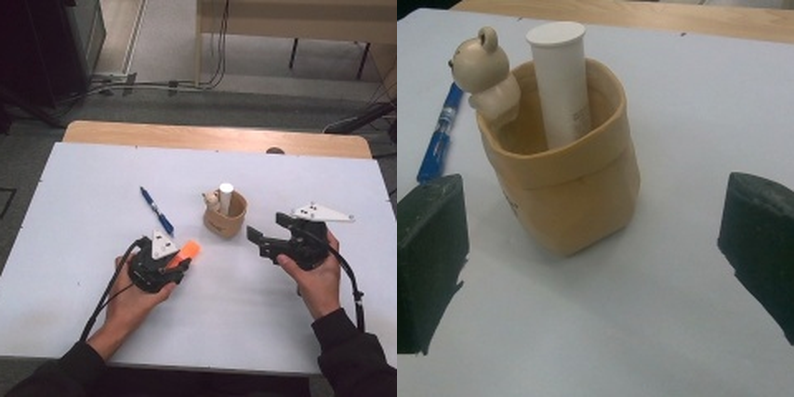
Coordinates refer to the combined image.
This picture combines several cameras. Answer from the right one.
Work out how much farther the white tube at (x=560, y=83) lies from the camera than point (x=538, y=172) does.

0.8in

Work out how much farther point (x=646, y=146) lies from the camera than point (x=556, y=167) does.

4.0in

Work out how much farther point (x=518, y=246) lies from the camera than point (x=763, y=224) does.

4.7in

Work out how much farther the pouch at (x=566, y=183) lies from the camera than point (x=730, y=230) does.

2.0in

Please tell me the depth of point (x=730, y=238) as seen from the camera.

3.9in

